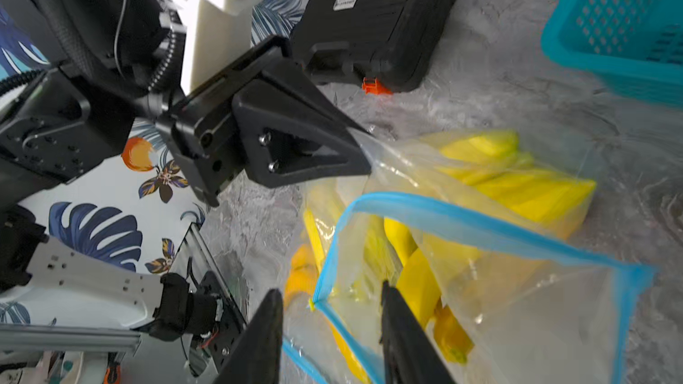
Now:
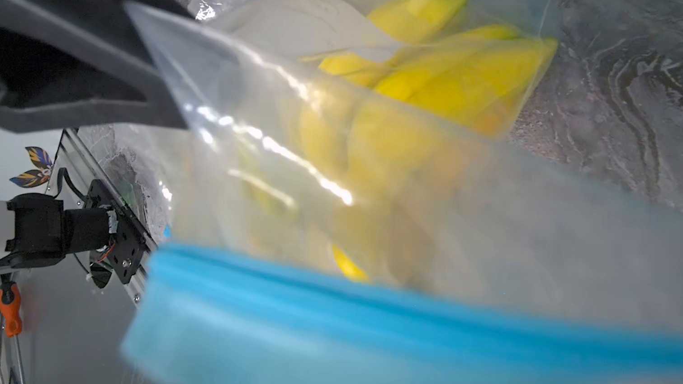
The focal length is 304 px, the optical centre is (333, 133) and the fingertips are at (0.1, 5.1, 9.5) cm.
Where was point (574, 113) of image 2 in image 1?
[635, 237]
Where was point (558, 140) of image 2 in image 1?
[625, 261]
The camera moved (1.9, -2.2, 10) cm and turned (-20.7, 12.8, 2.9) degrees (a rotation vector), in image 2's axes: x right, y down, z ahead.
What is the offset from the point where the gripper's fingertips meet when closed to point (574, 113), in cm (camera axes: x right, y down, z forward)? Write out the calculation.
Same point in image 1: (635, 237)
Lens distortion: small
Without the rotation = (635, 237) rotated by (20.7, -12.8, -2.9) degrees = (516, 105)
Shift in x = 516 - 574 = -58 px
Pixels from centre = 516 - 333 = 183 px
Depth = (focal length * move right - pixels from centre * move ahead) / shift = (304 * 1.9 - 183 * 10) / (-58) = (577.6 - 1830) / (-58) = -1252.4 / (-58) = 21.6 cm
Right of the camera = (x - centre x) * depth / focal length = (574 - 333) * 21.6 / 304 = 17.1 cm
Down from the camera = (y - centre y) * depth / focal length = (113 - 133) * 21.6 / 304 = -1.4 cm
Offset = (right, down, depth) - fingertips = (17.1, -1.4, 21.6) - (0.1, 5.1, 9.5) = (17.0, -6.5, 12.1) cm
Between the fingers? no
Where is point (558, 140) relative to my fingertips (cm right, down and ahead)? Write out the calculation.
Same point in image 1: (625, 261)
Lens distortion: small
Without the rotation = (625, 261) rotated by (20.7, -12.8, -2.9) degrees = (505, 124)
Shift in x = 505 - 558 = -53 px
Pixels from centre = 505 - 333 = 172 px
Depth = (focal length * move right - pixels from centre * move ahead) / shift = (304 * 1.9 - 172 * 10) / (-53) = (577.6 - 1720) / (-53) = -1142.4 / (-53) = 21.6 cm
Right of the camera = (x - centre x) * depth / focal length = (558 - 333) * 21.6 / 304 = 16.0 cm
Down from the camera = (y - centre y) * depth / focal length = (140 - 133) * 21.6 / 304 = 0.5 cm
Offset = (right, down, depth) - fingertips = (16.0, 0.5, 21.6) - (0.1, 5.1, 9.5) = (15.9, -4.6, 12.1) cm
Between the fingers? no
